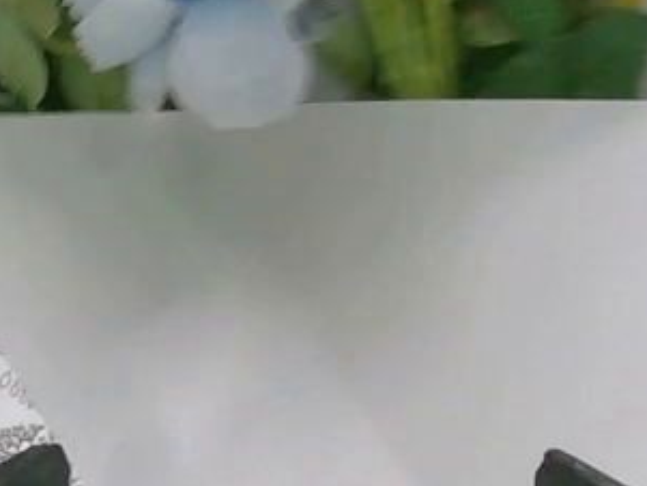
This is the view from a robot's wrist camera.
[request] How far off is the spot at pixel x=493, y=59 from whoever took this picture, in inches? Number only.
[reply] 10.4
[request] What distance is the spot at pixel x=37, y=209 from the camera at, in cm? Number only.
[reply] 24.9
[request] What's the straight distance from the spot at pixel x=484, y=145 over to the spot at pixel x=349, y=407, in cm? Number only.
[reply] 9.6
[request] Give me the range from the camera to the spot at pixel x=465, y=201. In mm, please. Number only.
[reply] 281
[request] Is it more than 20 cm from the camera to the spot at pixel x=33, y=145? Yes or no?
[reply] Yes
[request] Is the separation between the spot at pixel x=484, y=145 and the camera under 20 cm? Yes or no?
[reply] No
